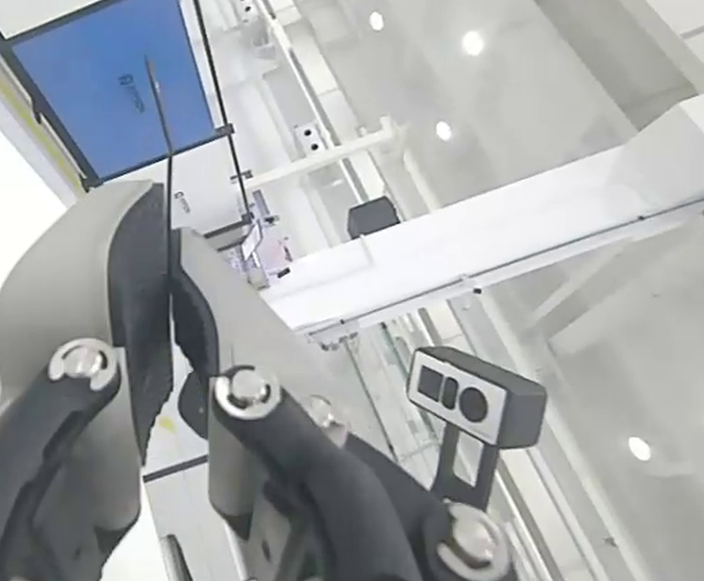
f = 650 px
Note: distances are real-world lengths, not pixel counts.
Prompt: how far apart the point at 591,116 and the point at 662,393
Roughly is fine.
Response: 1.8 m

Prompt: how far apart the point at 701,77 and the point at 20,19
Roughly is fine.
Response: 3.2 m

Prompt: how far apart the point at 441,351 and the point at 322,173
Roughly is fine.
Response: 5.1 m

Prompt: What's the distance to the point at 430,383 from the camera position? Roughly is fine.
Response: 0.4 m

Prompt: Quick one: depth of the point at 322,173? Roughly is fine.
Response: 5.3 m

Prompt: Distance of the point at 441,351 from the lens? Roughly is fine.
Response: 0.4 m

